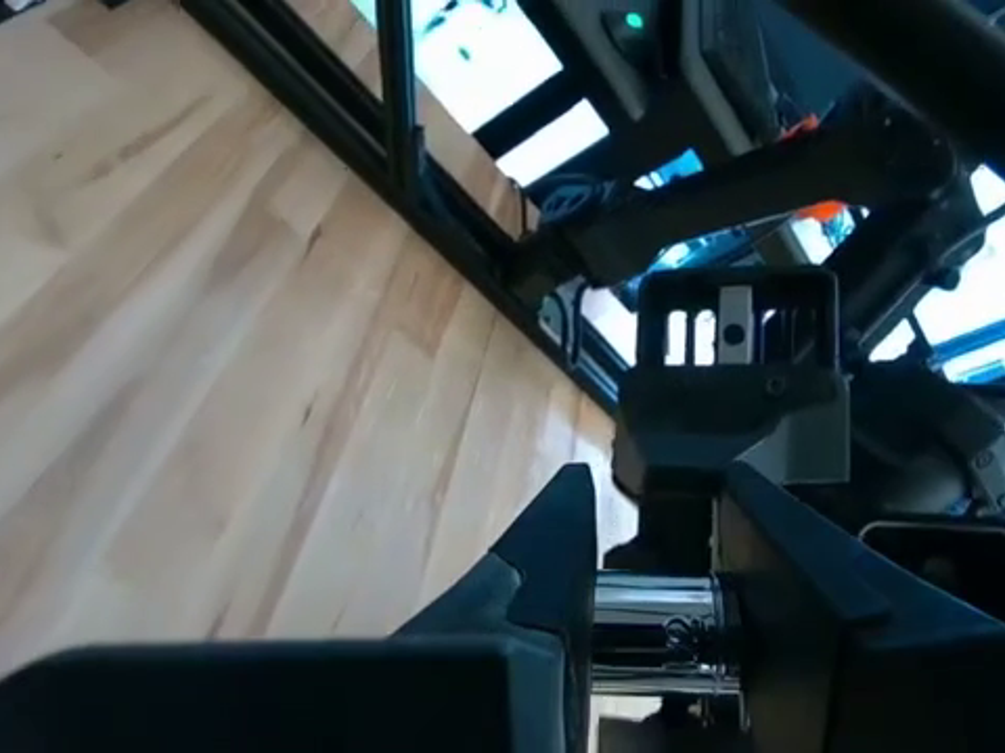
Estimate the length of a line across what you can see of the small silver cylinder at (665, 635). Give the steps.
Actual size ≈ 1.5 cm
Edges: (665, 578), (665, 693)
Apparent size = 693 - 578 = 115 px
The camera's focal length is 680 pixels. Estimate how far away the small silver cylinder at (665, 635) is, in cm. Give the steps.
Depth = focal length · actual size / apparent size = 680 · 1.5 / 115 = 8.9 cm
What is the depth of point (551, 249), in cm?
60.6
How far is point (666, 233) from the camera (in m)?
0.533
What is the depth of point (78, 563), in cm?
29.6
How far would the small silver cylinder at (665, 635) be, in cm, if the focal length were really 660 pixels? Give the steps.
Depth = focal length · actual size / apparent size = 660 · 1.5 / 115 = 8.6 cm
